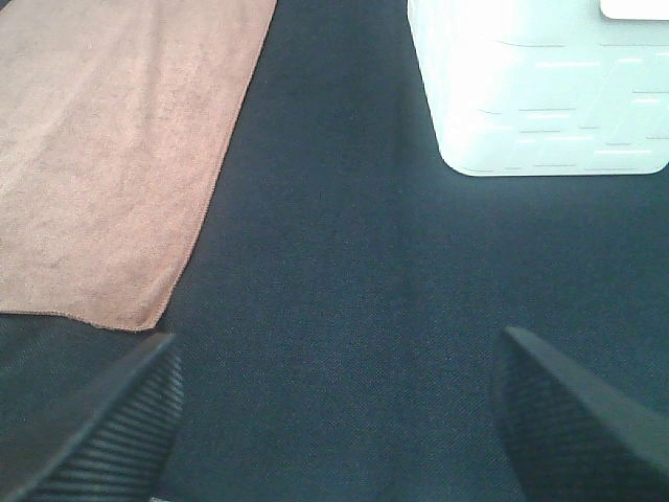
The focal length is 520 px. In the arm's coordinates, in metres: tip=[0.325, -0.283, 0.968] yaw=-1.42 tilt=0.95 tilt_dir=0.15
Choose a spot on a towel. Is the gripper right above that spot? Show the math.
Towel: at (114, 147)
Going straight down, the gripper lands at: (324, 498)
Offset right in the image ≈ -0.191 m
Offset up in the image ≈ 0.288 m
Image right, in the arm's axes = (cos(yaw), sin(yaw)) = (cos(-1.42), sin(-1.42)) = (0.150, -0.989)
Image up, in the arm's axes = (-sin(yaw), cos(yaw)) = (0.989, 0.150)
Move = offset right × image right + offset up × image up = -0.191 × (0.150, -0.989) + 0.288 × (0.989, 0.150) = (0.256, 0.232) m
Goal = tip + move = (0.325, -0.283) + (0.256, 0.232) = (0.581, -0.051) m
Length of the move = √(0.256² + 0.232²) = 0.345 m
Lined up (within 0.02 m)? 0.345 ≥ 0.02, so no
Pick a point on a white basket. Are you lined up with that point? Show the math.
White basket: at (534, 94)
Going straight down, the gripper lands at: (324, 498)
Offset right in the image ≈ 0.154 m
Offset up in the image ≈ 0.260 m
Image right, in the arm's axes = (cos(yaw), sin(yaw)) = (cos(-1.42), sin(-1.42)) = (0.150, -0.989)
Image up, in the arm's axes = (-sin(yaw), cos(yaw)) = (0.989, 0.150)
Move = offset right × image right + offset up × image up = 0.154 × (0.150, -0.989) + 0.260 × (0.989, 0.150) = (0.280, -0.113) m
Goal = tip + move = (0.325, -0.283) + (0.280, -0.113) = (0.605, -0.396) m
Length of the move = √(0.280² + (-0.113)²) = 0.302 m
Lined up (within 0.02 m)? 0.302 ≥ 0.02, so no
